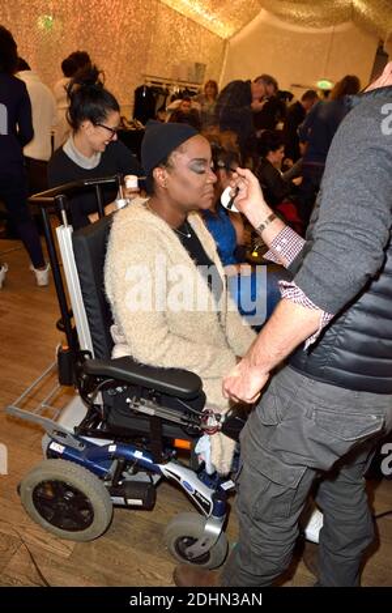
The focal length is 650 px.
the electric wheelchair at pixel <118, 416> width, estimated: 2 feet
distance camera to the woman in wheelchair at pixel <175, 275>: 6 feet
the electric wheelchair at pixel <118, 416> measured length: 4 feet
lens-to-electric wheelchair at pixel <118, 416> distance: 6 feet
